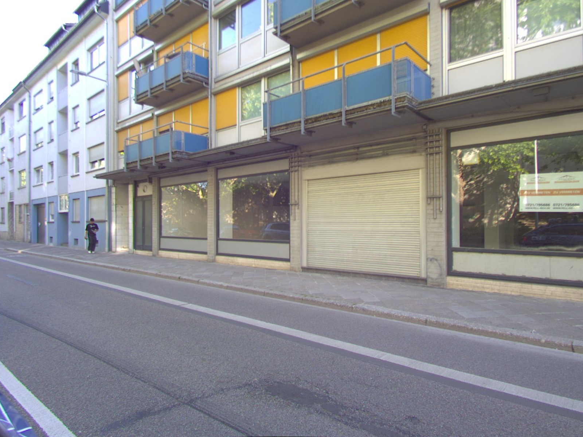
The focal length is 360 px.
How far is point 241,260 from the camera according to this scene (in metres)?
12.1

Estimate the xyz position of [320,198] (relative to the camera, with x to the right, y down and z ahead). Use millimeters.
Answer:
(801, -537, 10082)

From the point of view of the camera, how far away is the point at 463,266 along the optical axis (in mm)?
7724

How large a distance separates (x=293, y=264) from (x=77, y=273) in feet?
23.9

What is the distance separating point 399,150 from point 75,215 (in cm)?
2093

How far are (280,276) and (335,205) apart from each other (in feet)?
7.74

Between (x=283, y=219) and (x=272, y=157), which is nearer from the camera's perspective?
(x=272, y=157)

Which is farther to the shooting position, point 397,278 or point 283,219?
point 283,219

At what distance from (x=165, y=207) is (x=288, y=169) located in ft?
24.7

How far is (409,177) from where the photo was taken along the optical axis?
850 centimetres

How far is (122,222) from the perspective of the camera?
60.7ft

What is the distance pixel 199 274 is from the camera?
34.6 feet

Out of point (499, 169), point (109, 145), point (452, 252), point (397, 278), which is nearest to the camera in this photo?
point (452, 252)

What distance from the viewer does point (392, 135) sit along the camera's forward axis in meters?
8.62

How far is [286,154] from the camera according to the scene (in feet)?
35.4

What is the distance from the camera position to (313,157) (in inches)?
402

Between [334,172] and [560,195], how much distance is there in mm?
4883

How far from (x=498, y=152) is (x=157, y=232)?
13.0 metres

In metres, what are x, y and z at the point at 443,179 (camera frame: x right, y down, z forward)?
(3.27, -0.82, 7.87)

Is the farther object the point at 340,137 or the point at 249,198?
the point at 249,198

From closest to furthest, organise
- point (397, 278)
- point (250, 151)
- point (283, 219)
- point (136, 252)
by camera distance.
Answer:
1. point (397, 278)
2. point (250, 151)
3. point (136, 252)
4. point (283, 219)

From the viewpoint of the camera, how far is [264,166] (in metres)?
11.5

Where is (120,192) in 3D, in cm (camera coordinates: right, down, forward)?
(-877, -131, 1839)
